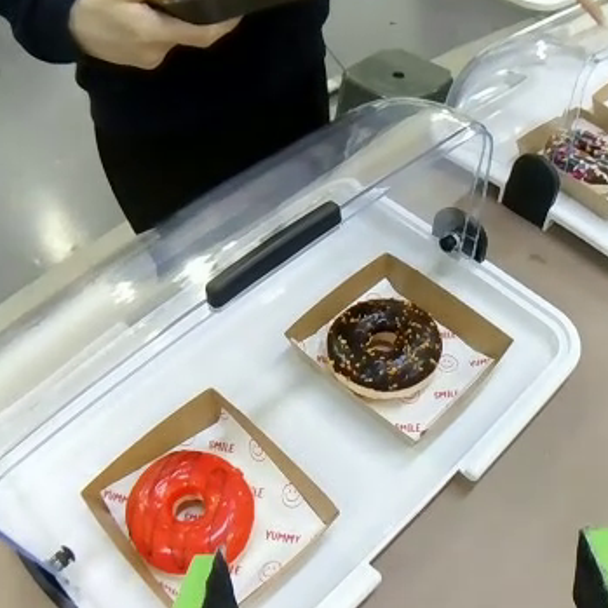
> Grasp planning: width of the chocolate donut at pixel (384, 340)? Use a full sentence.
A gripper closing on the chocolate donut at pixel (384, 340) needs an opening of about 9.0 centimetres.
